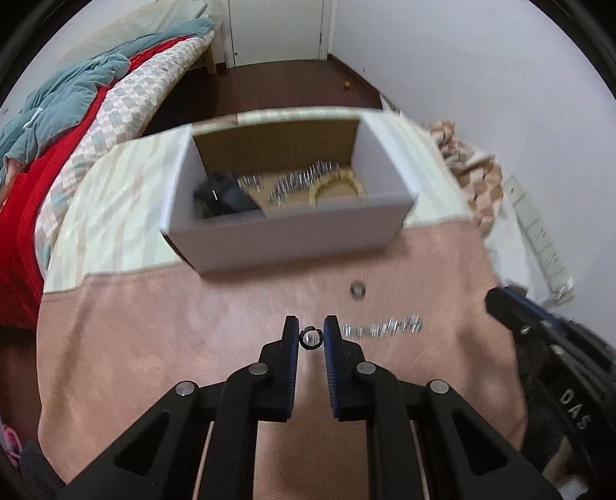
<question>the camera and the white cardboard box seen at column 291, row 237 less than 0.2 m apart? (yes/no)</question>
<answer>Yes.</answer>
<question>camera to the pink tablecloth seen at column 151, row 327 distance pls
Answer in metres. Just the number.</question>
<answer>0.168</answer>
<question>Q: distance between the white cardboard box seen at column 291, row 237 and the pink tablecloth seen at column 151, row 327, in metres? Just the number.</question>
<answer>0.146</answer>
<question>Determine whether the point at column 344, row 218 is positioned at a distance of less than 0.3 m from the camera. (yes/no)</question>
<answer>Yes.</answer>
